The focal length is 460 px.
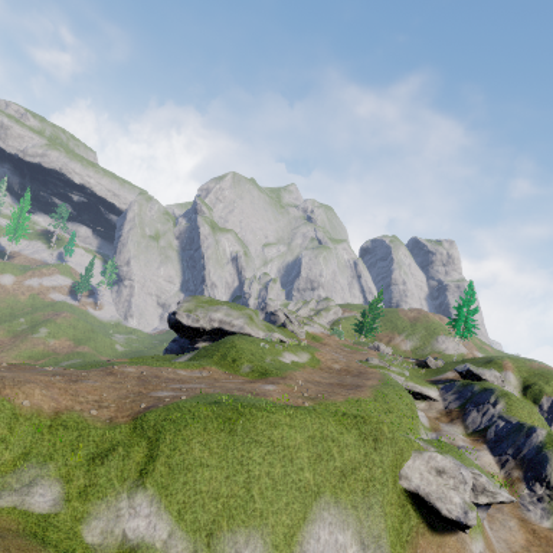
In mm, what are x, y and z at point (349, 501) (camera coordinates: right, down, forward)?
(2865, 9084, 17661)

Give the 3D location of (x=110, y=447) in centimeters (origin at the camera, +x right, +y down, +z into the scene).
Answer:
(-647, 671, 1666)

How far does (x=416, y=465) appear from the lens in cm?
1925

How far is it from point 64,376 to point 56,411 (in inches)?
190

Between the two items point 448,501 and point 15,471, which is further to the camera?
point 448,501

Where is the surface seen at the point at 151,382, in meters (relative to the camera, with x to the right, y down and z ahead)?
(-6.86, 5.95, 24.16)

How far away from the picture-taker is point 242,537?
15.2 m

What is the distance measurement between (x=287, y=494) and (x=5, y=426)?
11.1 metres

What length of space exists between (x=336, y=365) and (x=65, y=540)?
31.3 metres

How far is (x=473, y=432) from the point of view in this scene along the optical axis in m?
36.2

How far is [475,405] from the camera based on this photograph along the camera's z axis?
130ft

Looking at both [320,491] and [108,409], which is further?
[108,409]

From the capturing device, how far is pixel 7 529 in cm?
1257

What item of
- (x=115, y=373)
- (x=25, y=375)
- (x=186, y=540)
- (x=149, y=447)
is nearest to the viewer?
(x=186, y=540)

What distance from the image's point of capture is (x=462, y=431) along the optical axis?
37053 millimetres

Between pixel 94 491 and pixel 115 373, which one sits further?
pixel 115 373

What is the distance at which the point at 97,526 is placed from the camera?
46.3ft

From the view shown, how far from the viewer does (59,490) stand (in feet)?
48.6

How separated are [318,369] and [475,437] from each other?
13.0m

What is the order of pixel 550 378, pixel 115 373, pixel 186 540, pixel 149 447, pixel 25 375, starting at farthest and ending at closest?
pixel 550 378 > pixel 115 373 > pixel 25 375 > pixel 149 447 > pixel 186 540

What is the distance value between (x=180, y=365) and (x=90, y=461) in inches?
592

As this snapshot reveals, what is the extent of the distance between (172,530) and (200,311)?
113ft

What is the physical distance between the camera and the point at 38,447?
15.9 metres
